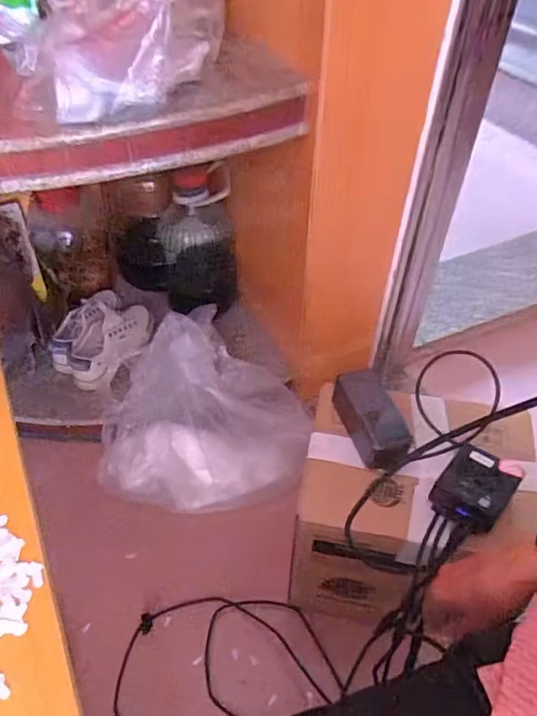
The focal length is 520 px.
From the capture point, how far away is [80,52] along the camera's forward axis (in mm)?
672

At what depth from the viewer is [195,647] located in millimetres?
754

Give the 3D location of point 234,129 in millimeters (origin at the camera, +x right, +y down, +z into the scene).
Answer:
(-49, -283, 729)

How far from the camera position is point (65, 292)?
4.100 ft

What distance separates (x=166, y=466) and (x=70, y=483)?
0.18 meters

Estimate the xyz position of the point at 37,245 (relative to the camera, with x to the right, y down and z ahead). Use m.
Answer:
(-0.544, -0.250, 1.228)

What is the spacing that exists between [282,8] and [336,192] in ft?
1.25

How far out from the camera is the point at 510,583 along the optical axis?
0.43 meters

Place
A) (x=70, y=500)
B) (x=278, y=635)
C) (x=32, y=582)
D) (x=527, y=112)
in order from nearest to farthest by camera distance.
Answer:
(x=32, y=582), (x=278, y=635), (x=70, y=500), (x=527, y=112)

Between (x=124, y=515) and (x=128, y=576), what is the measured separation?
113mm

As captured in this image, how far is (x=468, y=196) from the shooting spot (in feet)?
6.04

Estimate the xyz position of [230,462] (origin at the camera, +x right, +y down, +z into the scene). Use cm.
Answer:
(-7.4, 20.0, 94.6)

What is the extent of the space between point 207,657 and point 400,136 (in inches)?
42.86

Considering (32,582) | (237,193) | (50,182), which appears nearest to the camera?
(32,582)

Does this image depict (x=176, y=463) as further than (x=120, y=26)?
Yes

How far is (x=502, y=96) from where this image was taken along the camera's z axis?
1.82 metres

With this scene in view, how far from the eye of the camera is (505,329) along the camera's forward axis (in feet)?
4.10

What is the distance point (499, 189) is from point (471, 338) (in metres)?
0.79

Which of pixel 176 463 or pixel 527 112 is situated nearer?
pixel 176 463

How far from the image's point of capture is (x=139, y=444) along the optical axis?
93.2cm

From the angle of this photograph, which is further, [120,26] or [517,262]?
[517,262]

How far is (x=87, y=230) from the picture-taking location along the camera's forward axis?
1220 millimetres

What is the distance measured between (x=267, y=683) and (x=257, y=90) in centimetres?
83.1
